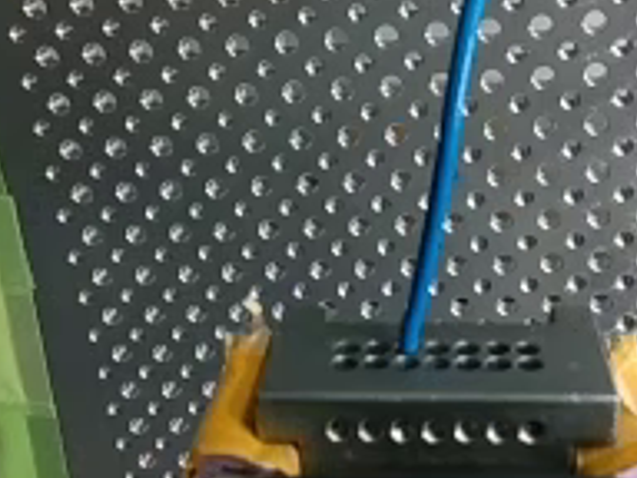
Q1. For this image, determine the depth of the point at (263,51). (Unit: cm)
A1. ~40.0 cm

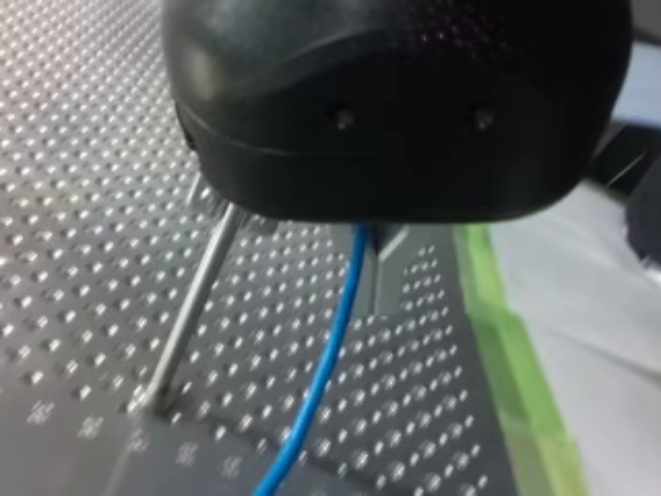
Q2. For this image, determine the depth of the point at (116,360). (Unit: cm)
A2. ~28.4 cm

